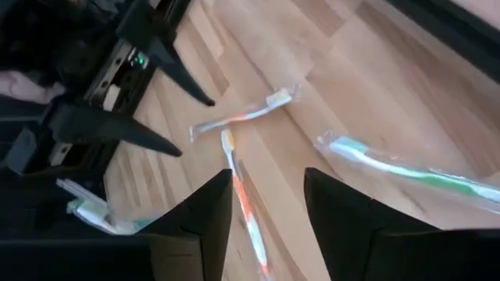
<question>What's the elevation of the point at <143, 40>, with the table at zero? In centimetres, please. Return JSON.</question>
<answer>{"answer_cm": 16.7}</answer>
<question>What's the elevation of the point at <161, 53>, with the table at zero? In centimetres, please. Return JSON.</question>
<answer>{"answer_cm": 15.6}</answer>
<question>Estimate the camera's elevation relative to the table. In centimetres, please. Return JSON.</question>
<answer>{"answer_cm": 23.4}</answer>
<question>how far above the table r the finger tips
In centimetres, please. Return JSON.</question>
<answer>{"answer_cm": 14.8}</answer>
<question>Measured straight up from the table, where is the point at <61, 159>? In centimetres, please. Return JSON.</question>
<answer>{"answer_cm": 19.8}</answer>
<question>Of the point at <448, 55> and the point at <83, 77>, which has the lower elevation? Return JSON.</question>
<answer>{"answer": "point at <448, 55>"}</answer>
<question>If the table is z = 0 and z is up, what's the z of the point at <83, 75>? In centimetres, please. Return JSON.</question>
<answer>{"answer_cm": 19.3}</answer>
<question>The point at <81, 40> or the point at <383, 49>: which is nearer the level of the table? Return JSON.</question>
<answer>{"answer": "point at <383, 49>"}</answer>
